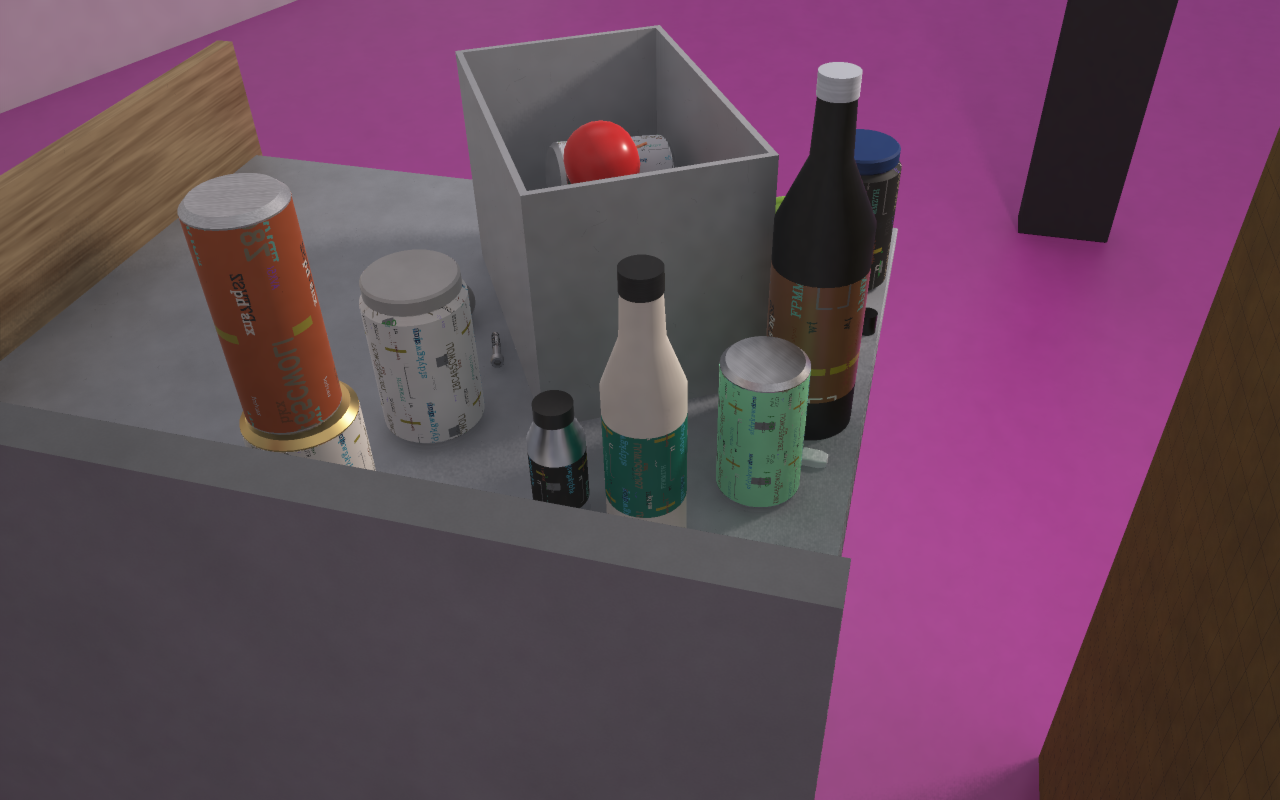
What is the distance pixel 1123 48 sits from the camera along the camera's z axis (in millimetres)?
2528

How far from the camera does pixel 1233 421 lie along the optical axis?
3.238 ft

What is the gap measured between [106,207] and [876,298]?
0.79 m

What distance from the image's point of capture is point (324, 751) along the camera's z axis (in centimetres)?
43.9

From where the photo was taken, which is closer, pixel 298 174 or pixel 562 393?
pixel 562 393

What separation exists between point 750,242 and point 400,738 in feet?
1.74

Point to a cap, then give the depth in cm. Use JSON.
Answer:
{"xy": [869, 321], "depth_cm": 97.9}

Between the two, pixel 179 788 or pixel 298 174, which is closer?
pixel 179 788

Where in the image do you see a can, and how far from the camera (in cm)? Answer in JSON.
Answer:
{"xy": [761, 420], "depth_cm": 75.4}

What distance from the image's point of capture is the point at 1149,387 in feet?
7.72

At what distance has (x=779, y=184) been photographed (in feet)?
10.31

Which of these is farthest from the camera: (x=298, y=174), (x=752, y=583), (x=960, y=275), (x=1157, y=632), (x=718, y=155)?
(x=960, y=275)

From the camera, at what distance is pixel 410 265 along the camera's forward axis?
2.725 feet

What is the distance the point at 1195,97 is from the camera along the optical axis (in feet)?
11.70

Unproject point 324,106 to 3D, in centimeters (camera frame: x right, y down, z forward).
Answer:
(-109.9, -102.2, 366.4)

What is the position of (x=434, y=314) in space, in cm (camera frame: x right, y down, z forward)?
(-15.7, -6.5, 80.6)

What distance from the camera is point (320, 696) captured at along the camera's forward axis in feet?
1.35

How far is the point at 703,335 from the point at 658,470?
192mm

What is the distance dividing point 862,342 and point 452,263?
390 mm
